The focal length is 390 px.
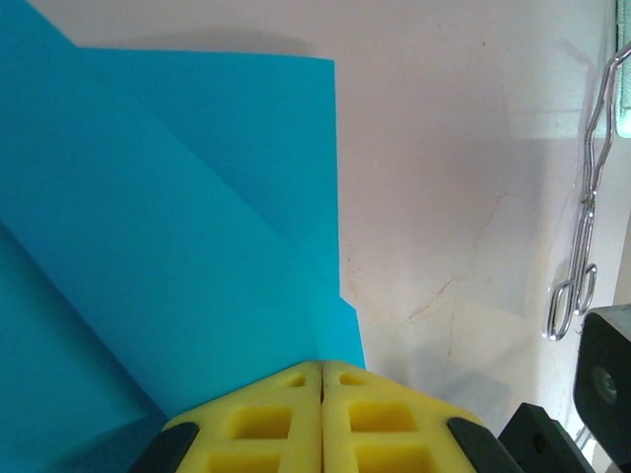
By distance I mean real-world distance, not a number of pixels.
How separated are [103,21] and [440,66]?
0.354 feet

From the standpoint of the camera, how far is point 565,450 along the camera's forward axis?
0.137 m

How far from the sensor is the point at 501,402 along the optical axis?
0.240m

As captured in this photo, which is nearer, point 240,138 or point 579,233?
point 240,138

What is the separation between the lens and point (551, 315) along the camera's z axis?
0.941 ft

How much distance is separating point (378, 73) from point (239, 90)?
0.050 meters

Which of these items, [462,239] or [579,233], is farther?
[579,233]

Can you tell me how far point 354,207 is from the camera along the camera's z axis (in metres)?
0.114

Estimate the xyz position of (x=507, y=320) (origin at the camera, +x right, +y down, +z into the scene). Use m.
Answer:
(0.110, 0.049, 0.223)

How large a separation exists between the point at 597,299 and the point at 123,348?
0.492 m

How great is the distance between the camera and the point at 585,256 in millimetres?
316

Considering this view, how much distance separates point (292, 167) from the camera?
91mm

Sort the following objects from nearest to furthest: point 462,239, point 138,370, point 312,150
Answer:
point 138,370, point 312,150, point 462,239

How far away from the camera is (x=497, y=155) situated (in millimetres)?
178

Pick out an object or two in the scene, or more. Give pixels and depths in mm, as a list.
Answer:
- layered paper [177, 217]: 67 mm

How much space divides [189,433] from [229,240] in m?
0.033

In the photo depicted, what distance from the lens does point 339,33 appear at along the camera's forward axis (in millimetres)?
99

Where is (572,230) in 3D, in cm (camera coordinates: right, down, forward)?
(19.8, -0.4, 29.6)
